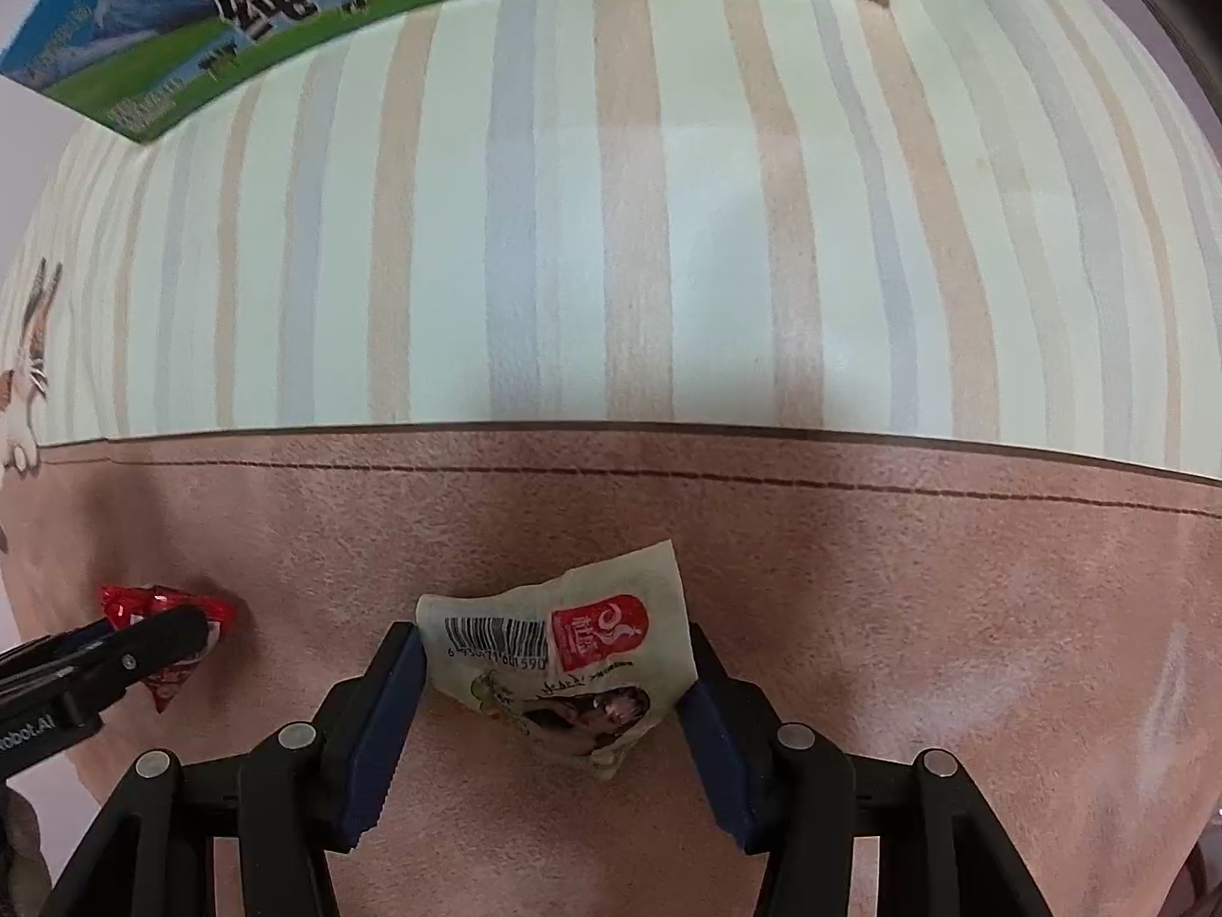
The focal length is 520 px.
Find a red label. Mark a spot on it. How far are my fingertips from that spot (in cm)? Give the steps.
Where the fingertips would meet: at (547, 641), depth ≈ 12.9 cm
Red label: at (601, 629), depth ≈ 9.5 cm
Ahead = object depth - fingertip depth = 9.5 - 12.9 = -3.4 cm
Right of the fingertips ≈ 1.0 cm
Down from the fingertips ≈ -1.2 cm
Straight-line distance = √(ahead² + right² + down²) = √((-3.4)² + 1.0² + (-1.2)²) = 3.7 cm
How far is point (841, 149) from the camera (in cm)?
9.2
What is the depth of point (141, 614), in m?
0.15
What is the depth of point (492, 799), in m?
0.14
